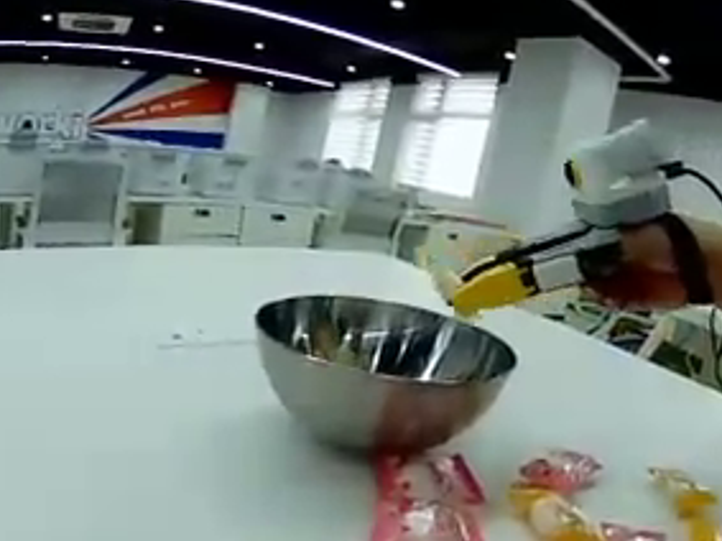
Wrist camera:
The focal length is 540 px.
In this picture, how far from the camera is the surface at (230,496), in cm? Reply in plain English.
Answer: The estimated depth of the surface at (230,496) from the camera is 31.0 cm.
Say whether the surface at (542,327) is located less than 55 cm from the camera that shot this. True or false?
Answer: False.
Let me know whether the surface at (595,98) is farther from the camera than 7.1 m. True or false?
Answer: False.
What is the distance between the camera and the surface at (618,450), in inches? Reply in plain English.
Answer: Along the camera's viewing axis, the surface at (618,450) is 17.6 in out.
